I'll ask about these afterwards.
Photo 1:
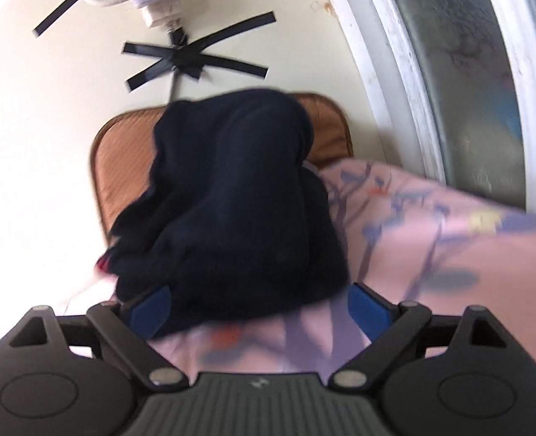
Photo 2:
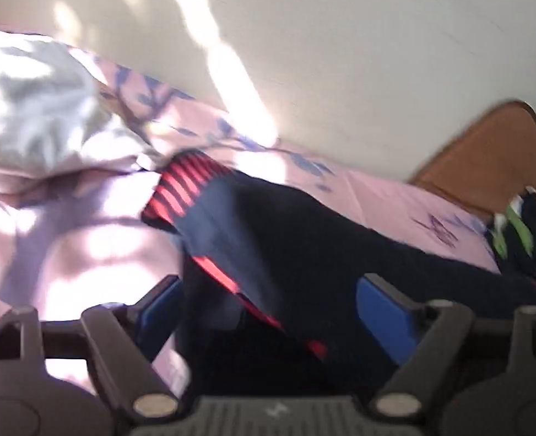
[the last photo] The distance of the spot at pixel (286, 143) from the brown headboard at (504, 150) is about 13.3 in.
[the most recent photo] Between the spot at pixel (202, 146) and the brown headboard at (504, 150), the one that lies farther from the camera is the brown headboard at (504, 150).
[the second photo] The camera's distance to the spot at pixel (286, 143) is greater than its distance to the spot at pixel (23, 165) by 11.5 in.
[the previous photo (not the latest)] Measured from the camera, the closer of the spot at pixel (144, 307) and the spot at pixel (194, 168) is the spot at pixel (144, 307).
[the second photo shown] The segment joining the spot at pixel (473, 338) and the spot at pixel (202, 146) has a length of 15.0 in.
